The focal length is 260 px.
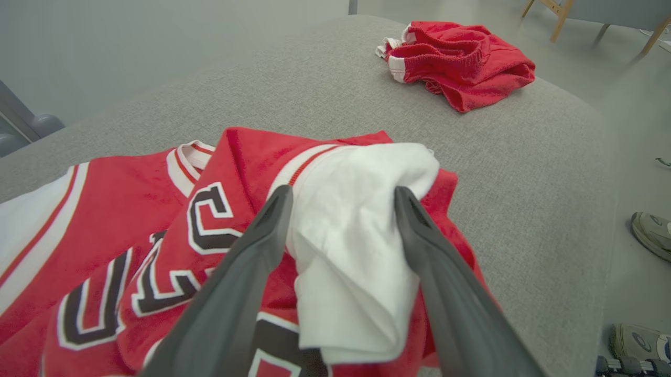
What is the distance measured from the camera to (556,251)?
20.3cm

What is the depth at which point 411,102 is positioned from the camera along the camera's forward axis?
0.288 meters

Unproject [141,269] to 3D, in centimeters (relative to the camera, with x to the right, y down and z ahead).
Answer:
(-8.6, 4.0, 11.1)

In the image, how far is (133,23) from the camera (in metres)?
0.482

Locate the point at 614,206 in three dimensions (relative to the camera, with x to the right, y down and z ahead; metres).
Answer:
(0.286, 0.028, 0.248)

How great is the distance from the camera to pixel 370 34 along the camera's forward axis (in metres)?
0.415

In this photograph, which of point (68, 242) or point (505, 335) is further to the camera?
point (68, 242)

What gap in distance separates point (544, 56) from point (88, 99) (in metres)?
2.112

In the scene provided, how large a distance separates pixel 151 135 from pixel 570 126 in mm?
464

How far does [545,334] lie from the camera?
165 mm

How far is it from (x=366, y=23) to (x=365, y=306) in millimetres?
494

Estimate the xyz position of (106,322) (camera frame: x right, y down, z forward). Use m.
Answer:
(-0.097, 0.061, 0.104)

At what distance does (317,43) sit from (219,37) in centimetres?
39.8

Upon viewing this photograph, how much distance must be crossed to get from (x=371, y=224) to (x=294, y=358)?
61 mm

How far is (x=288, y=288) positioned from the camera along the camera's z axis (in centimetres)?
11.4

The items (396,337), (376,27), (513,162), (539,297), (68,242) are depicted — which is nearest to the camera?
(396,337)

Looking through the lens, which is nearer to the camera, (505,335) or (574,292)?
(505,335)

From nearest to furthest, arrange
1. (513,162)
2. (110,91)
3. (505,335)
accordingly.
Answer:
(505,335), (513,162), (110,91)

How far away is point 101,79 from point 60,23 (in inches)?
4.34

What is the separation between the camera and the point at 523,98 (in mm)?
325

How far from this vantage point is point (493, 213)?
0.691 feet

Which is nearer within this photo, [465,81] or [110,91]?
[465,81]

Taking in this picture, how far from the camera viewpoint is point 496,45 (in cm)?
32.3
